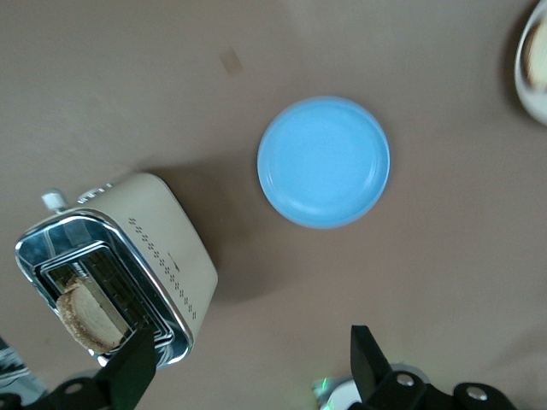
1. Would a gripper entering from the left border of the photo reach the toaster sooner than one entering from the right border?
yes
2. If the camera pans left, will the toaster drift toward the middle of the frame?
yes
